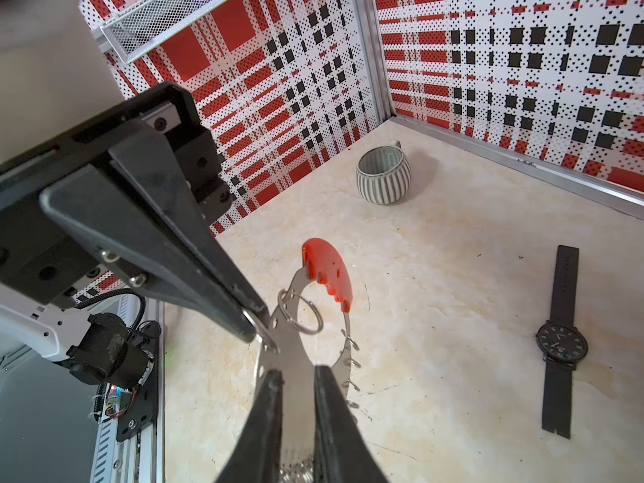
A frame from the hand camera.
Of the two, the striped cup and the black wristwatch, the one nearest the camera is the black wristwatch.
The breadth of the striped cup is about 0.10 m.
